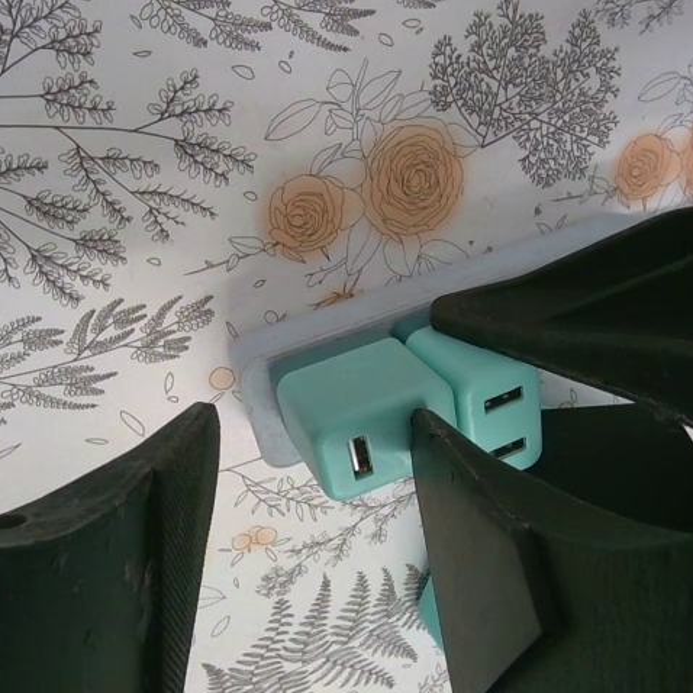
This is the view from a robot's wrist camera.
Question: Are the gripper fingertips closer than 20 mm to the teal plug at <347, 403>?
[1] No [2] Yes
Answer: [2] Yes

Question: Project the fingertip-to-grey power strip vector onto the approach axis: how long is it?
[1] 84 mm [2] 57 mm
Answer: [2] 57 mm

Question: Is the floral table cover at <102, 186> right of the gripper or left of it?
[1] right [2] left
Answer: [2] left

Question: what sideways move puts the gripper in line with the grey power strip?
[1] right 21 mm [2] left 21 mm
Answer: [1] right 21 mm

Question: How far does the arm still need to advance before the fingertips are even with the floral table cover?
[1] 133 mm [2] 276 mm [3] 64 mm [4] 574 mm
Answer: [3] 64 mm

